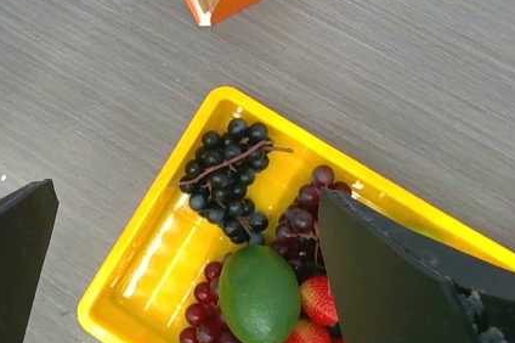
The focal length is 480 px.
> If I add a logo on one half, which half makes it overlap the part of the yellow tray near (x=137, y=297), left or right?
Left
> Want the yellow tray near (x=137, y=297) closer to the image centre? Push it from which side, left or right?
Left
